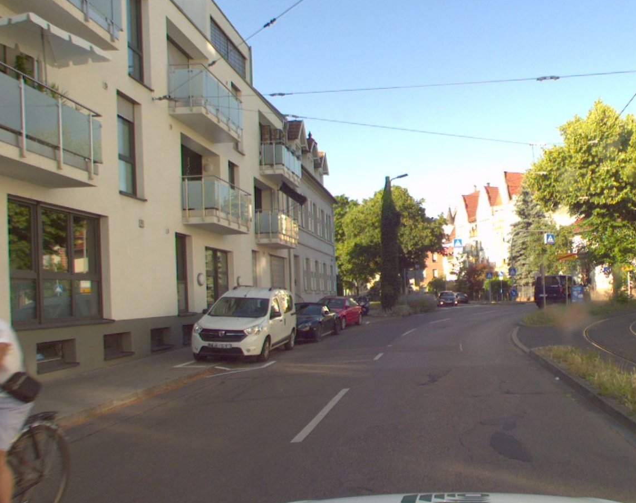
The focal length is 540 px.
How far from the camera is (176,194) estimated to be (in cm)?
1719

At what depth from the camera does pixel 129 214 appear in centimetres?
1474

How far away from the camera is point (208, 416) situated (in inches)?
319

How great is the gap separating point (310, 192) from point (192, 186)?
1767 cm

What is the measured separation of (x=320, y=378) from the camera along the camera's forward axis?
10.6 metres

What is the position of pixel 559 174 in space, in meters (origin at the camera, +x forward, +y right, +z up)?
(29.19, 13.88, 4.46)

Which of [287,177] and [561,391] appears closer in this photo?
[561,391]

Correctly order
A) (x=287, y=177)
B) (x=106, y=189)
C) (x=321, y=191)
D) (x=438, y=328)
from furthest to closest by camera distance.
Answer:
(x=321, y=191) → (x=287, y=177) → (x=438, y=328) → (x=106, y=189)

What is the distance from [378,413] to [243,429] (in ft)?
5.53

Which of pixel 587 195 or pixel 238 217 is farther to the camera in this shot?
pixel 587 195

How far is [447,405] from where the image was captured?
714 cm

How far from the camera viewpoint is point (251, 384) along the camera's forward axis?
10.8 metres

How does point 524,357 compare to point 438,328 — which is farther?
point 438,328

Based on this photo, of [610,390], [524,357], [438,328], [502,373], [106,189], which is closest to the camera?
[610,390]

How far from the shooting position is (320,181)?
130ft

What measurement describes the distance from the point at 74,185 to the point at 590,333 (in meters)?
13.7

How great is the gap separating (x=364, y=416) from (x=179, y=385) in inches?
228

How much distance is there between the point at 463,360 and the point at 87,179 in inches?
326

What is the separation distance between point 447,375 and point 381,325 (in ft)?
52.5

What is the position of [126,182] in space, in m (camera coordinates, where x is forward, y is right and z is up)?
(15.54, -4.70, 1.71)

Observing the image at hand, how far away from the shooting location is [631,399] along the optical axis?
5.65m

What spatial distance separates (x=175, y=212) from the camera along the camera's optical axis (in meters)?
17.1

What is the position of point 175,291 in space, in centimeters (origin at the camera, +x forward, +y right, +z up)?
(1666, -384, -117)
